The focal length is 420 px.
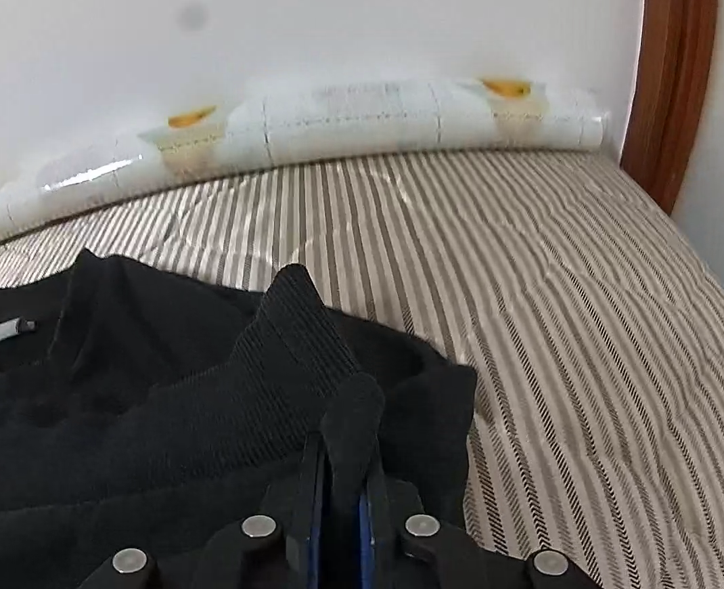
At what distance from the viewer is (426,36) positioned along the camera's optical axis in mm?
299

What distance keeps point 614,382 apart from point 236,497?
0.560 feet

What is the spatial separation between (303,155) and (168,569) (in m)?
0.291

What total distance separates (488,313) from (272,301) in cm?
11.1

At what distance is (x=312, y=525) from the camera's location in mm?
75

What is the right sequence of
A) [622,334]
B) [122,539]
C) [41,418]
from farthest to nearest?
[622,334]
[41,418]
[122,539]

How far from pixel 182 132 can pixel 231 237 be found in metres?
0.110

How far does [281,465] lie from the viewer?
123 mm

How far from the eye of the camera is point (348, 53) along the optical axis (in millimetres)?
304

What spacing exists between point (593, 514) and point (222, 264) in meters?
0.228

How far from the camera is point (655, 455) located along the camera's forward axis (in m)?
0.139

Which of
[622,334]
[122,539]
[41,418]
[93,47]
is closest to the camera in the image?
[122,539]

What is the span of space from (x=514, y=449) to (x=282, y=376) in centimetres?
9.6

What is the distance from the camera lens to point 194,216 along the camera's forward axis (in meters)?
0.275

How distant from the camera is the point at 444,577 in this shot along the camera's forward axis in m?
0.059

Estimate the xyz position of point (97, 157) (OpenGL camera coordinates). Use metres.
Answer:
(-0.218, 0.122, -0.284)

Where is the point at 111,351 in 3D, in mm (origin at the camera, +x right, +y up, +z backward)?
(-115, -24, -165)

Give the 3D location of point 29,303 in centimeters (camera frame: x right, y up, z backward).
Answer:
(-21.2, 0.1, -20.3)

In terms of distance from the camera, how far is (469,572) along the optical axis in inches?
2.37

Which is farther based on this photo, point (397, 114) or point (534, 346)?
point (397, 114)

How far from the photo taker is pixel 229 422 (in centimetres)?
13.2

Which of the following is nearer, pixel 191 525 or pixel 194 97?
pixel 191 525
